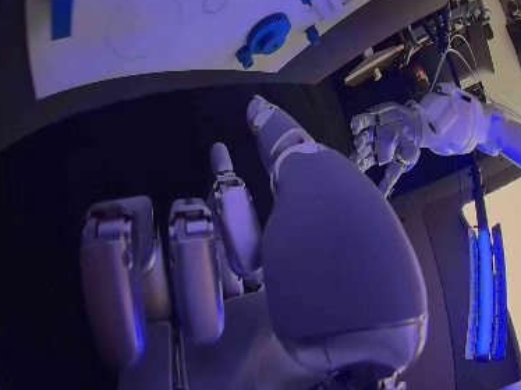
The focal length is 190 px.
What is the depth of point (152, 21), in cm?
11.1
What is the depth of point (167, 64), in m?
0.172
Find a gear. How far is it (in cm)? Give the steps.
Location: (269, 35)
Opposite edges: (251, 52), (286, 18)
Size in the image = √((286 - 251)² + (52 - 18)²) = 49 px
Physical size ≈ 5.7 cm
Distance = focal length · physical size / size in the image = 190 · 5.7 / 49 = 22.1 cm
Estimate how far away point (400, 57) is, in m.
1.314
